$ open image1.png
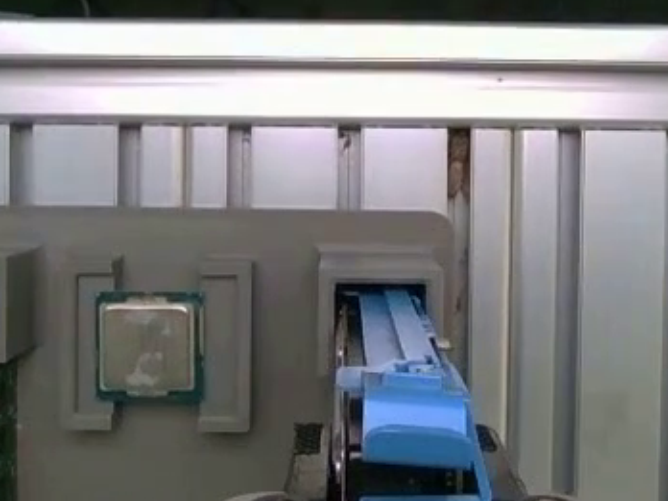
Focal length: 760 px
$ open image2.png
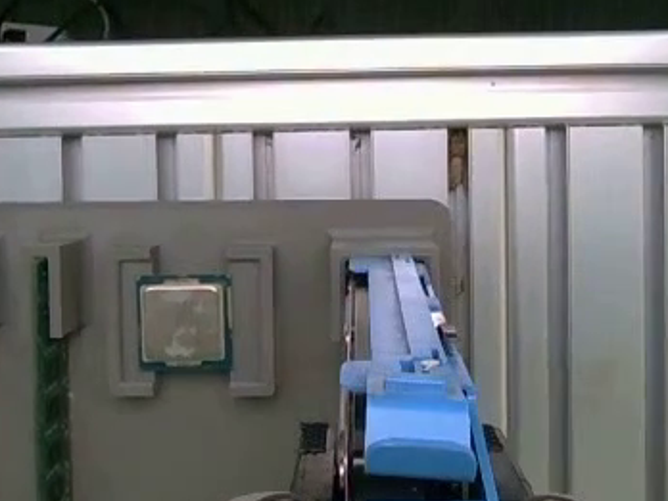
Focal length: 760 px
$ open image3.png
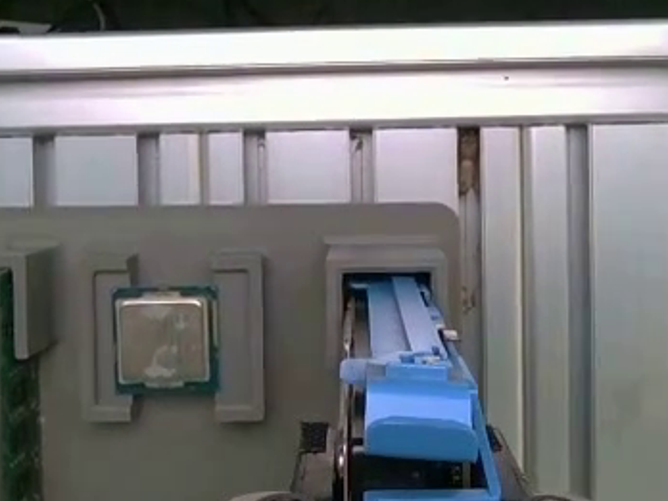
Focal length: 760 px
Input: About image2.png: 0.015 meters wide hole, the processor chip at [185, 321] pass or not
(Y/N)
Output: N
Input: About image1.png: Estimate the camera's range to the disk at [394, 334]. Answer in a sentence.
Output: The disk at [394, 334] lies at roughly 0.184 meters from the camera.
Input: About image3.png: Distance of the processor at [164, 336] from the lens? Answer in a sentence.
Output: From where the picture was taken, the processor at [164, 336] is about 0.265 meters away.
